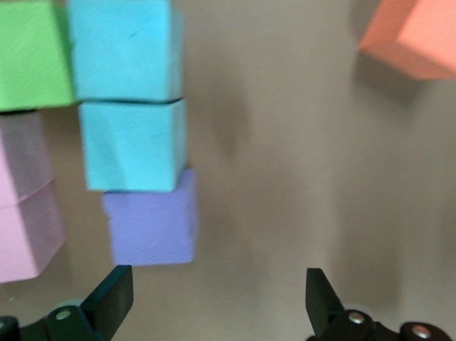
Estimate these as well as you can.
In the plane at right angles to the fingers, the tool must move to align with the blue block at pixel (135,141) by 58 mm left and 79 mm up.
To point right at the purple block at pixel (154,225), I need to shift 52 mm left and 18 mm up.
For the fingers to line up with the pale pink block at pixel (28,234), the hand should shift 145 mm left.
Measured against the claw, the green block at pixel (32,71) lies left.
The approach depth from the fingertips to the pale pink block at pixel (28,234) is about 52 mm.
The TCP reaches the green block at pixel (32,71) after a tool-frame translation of 117 mm left, 122 mm up and 27 mm forward.
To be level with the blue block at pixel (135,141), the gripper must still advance 38 mm.
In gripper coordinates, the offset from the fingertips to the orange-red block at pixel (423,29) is 125 mm right, 148 mm up and 31 mm forward.
